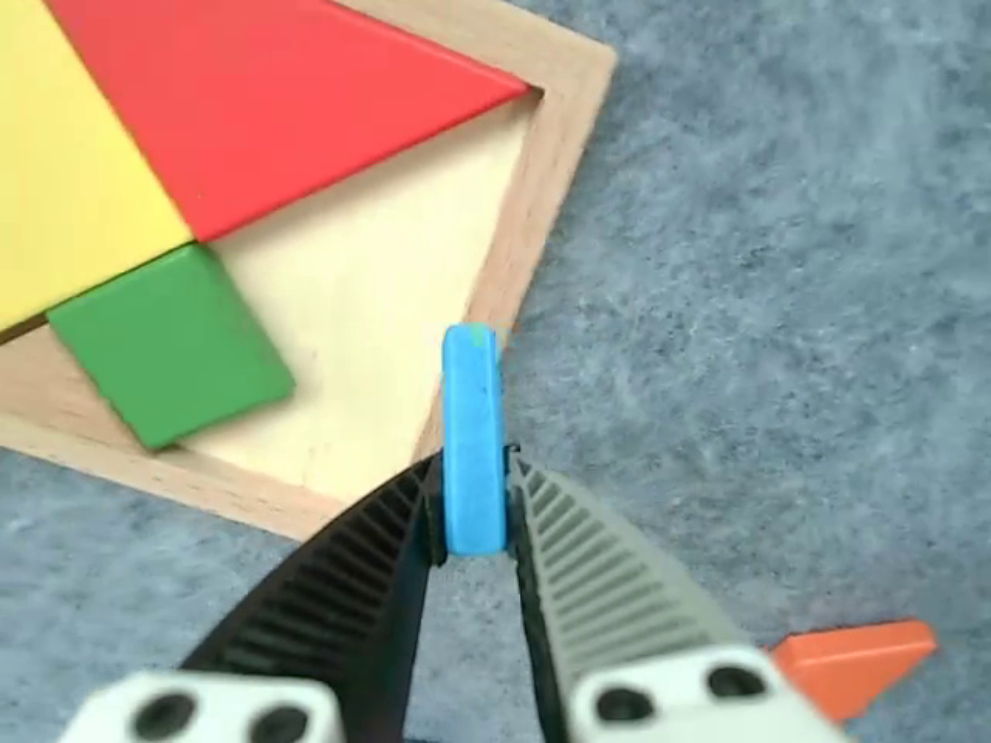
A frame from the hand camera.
Ignore everything else; how wide is the green square? [mm] Roughly is fine. Tell me briefly. -> Just about 36 mm.
How far off is the square wooden tray at (x=538, y=194) from the red triangle at (x=279, y=101)? [mm] Roughly is fine. Tell me briefly. -> The distance is about 49 mm.
